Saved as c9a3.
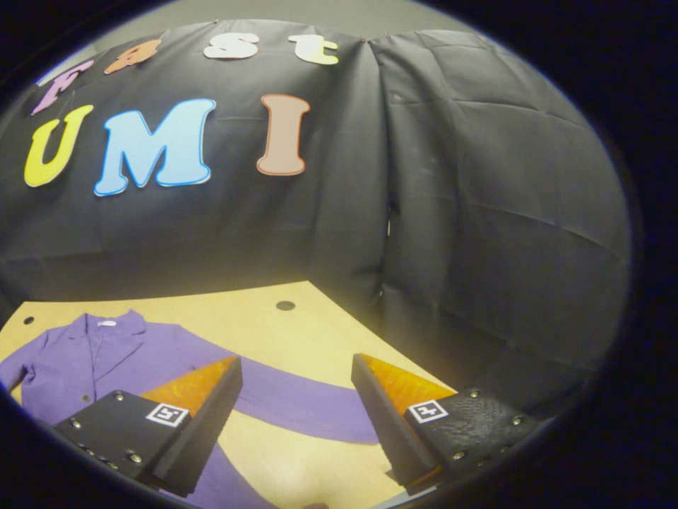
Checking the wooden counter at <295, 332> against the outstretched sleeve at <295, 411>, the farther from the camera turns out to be the wooden counter.
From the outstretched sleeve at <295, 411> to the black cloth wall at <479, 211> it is 61.7cm.
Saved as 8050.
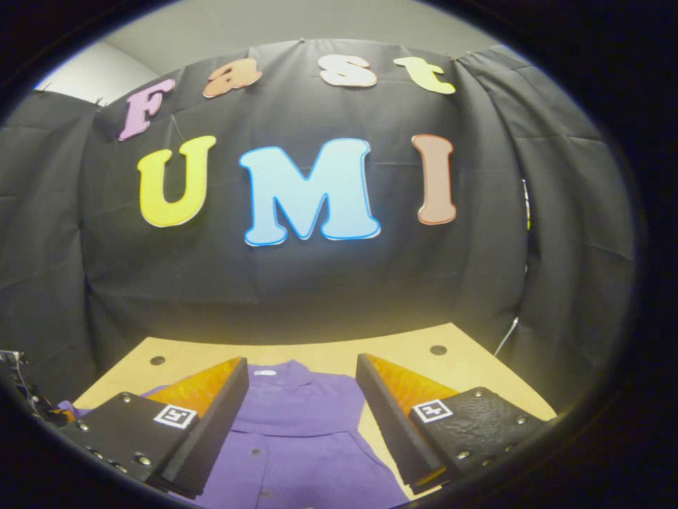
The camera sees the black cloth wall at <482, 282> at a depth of 65.8cm.
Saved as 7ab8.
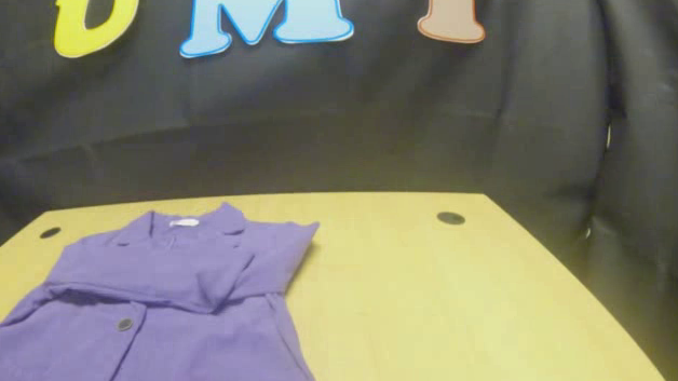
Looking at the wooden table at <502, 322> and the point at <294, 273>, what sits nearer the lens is the wooden table at <502, 322>.
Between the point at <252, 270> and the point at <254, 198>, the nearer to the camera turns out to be the point at <252, 270>.
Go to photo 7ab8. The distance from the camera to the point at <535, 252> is 48.4cm.
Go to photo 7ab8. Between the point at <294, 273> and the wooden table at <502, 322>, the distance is 26.9cm.
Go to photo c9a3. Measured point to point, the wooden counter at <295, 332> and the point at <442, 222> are 50.9cm apart.
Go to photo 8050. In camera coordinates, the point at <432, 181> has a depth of 58.2cm.
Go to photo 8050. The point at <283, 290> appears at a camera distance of 58.3cm.
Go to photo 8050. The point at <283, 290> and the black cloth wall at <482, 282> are 64.9cm apart.
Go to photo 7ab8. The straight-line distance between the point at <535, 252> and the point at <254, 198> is 54.9cm.
